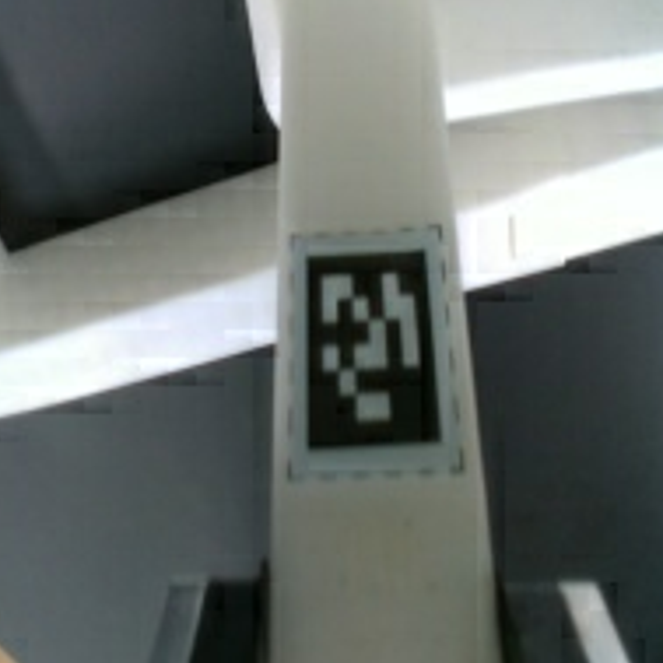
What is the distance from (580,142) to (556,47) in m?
0.017

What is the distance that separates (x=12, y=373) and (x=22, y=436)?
0.085 meters

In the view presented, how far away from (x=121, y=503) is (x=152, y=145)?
15.0 cm

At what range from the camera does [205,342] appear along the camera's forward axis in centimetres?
19.5

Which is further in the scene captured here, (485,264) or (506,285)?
(506,285)

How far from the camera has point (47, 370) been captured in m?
0.204

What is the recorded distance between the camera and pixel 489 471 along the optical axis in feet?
0.924

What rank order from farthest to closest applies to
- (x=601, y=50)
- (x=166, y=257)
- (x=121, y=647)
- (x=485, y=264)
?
(x=121, y=647), (x=166, y=257), (x=485, y=264), (x=601, y=50)

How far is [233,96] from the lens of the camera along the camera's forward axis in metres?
0.187

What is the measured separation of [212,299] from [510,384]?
139 millimetres

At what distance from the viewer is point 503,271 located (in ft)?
0.581

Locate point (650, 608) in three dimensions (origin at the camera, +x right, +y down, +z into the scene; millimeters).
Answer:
(199, 97, 344)

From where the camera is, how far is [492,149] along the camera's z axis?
167mm

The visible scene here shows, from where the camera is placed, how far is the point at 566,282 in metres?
0.221

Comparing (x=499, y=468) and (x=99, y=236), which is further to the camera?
(x=499, y=468)

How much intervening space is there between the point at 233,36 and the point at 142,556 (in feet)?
0.710

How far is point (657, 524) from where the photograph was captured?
0.985 feet

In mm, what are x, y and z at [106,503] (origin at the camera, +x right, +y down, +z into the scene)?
(-122, 53, 306)

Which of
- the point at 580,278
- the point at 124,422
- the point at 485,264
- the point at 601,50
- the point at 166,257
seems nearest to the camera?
the point at 601,50

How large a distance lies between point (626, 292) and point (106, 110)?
0.201 meters

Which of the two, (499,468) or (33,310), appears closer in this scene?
(33,310)

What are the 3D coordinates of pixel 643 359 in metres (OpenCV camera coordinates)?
(0.136, 0.007, 0.241)

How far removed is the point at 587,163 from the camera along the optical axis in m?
0.159
